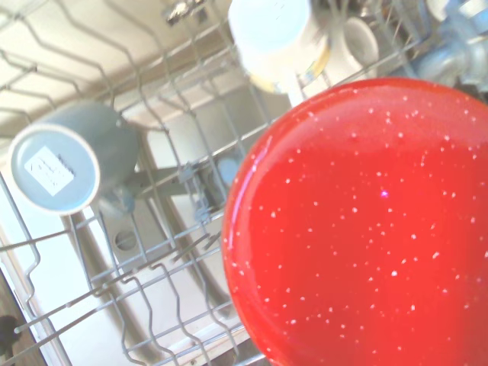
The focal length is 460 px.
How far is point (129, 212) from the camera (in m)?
0.436
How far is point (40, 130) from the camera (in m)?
0.366
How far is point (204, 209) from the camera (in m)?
0.435
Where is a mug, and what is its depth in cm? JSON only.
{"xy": [73, 155], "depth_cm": 37.4}
